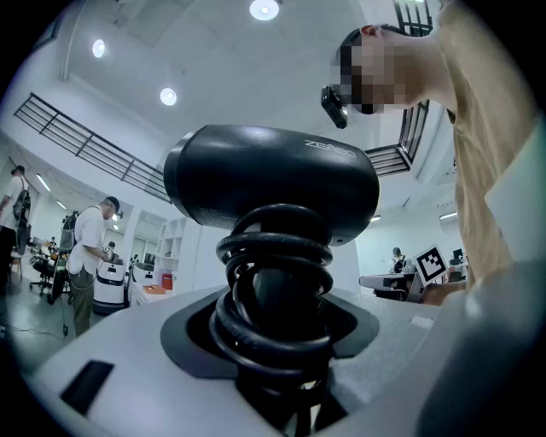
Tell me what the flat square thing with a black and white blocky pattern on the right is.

It looks like a printed fiducial marker, the kind that cameras use for tracking.

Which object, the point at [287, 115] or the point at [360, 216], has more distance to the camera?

From the camera's viewpoint, the farther of the point at [287, 115] and the point at [360, 216] is the point at [287, 115].

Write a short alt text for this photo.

A fisheye view of a black cylindrical device with a coiled cable, with people working in a bright, high-ceilinged room behind it.

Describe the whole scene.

A black, rounded device with a thick cable coiled beneath it fills the middle of a fisheye view. A person in a tan top with a pixelated face leans in on the right, and other people stand or work in the background. The room is bright and white, with round ceiling lights and dark railings along an upper level.

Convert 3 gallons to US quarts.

Three US gallons is 12 US quarts.

